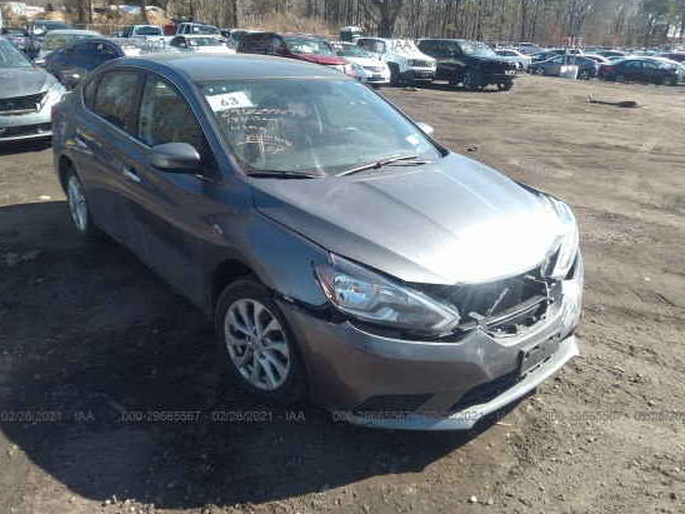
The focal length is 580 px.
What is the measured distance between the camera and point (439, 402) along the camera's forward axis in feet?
8.78

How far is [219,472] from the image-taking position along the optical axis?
276 centimetres

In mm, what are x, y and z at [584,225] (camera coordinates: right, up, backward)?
(2756, 355, -6682)

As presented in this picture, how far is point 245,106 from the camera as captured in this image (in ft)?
12.0

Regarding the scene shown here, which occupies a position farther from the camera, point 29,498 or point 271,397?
point 271,397

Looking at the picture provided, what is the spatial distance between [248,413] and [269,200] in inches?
46.3

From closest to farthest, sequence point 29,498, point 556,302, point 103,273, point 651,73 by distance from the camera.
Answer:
point 29,498 → point 556,302 → point 103,273 → point 651,73

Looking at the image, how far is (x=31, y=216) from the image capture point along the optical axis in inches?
242

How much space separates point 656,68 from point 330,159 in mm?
37783

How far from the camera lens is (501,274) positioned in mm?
2764

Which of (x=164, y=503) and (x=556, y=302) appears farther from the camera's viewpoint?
(x=556, y=302)

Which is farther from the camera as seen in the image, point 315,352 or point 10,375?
point 10,375

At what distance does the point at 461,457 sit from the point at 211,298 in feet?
5.46

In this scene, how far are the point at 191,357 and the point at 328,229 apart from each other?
1.47 meters

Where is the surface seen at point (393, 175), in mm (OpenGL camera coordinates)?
(306, 493, -3521)

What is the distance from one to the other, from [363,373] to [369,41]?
25.1 meters

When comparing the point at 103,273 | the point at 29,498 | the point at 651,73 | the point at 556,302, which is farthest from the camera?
the point at 651,73

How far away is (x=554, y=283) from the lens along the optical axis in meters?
3.05

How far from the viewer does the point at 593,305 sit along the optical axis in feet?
15.3

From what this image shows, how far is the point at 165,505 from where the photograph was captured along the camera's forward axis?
8.40 ft

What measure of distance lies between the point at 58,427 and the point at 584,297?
396 centimetres

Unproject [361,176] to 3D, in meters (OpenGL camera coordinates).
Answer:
(0.11, 0.47, -3.44)

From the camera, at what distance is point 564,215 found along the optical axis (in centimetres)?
363
